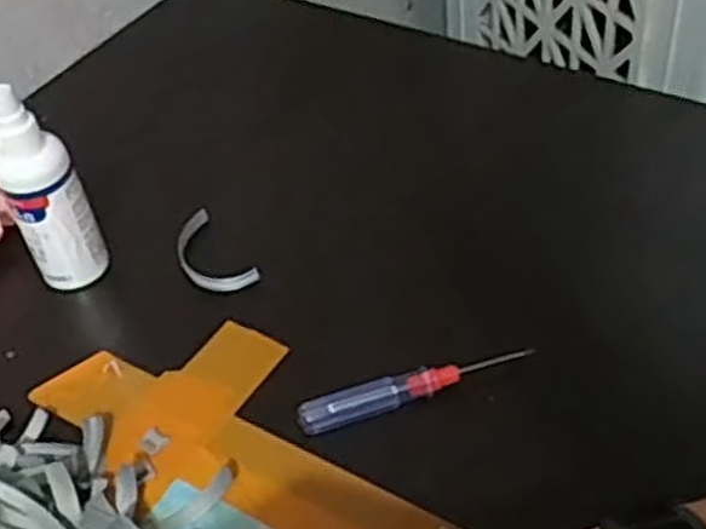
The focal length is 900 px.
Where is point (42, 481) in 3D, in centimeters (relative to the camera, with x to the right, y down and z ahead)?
(-13.8, 9.7, 41.3)

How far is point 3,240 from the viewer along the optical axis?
1.806ft

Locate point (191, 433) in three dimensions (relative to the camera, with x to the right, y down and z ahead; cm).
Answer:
(-8.1, 8.5, 46.1)

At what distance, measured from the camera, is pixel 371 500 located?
0.42 meters

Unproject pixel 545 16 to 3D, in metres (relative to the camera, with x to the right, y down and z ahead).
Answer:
(0.192, -0.247, 0.883)

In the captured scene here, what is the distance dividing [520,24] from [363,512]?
65.0 centimetres

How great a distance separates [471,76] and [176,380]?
14.71 inches

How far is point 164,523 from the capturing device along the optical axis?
0.43 metres

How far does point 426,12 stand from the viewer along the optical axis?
114.3 cm

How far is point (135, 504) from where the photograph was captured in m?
0.42

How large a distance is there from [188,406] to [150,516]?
62mm

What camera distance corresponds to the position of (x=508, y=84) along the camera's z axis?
27.67 inches

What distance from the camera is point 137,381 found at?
0.48 metres

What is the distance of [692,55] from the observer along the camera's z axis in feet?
2.35

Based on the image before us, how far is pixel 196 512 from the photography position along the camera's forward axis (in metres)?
0.42
